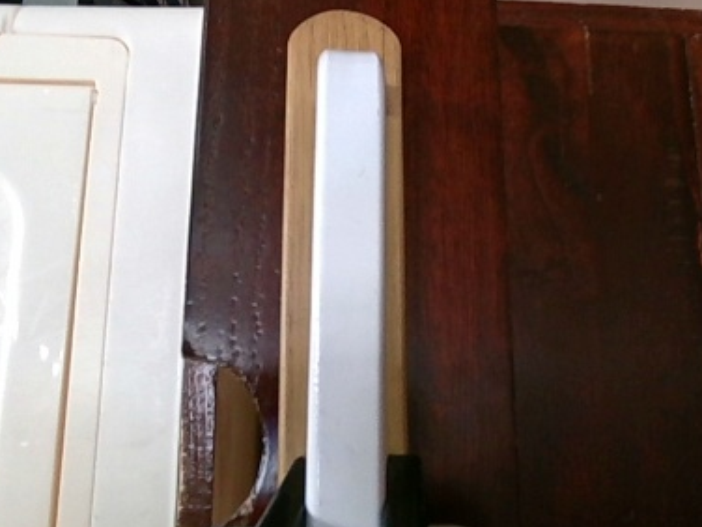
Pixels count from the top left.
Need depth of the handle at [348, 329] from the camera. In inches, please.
around 6.4 inches
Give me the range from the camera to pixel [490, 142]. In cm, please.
around 19.6 centimeters
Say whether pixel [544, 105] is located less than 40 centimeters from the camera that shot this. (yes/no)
yes
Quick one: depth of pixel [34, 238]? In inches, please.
around 10.8 inches
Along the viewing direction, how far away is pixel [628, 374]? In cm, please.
around 26.0 centimeters
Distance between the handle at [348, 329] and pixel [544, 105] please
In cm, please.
around 15.7 centimeters
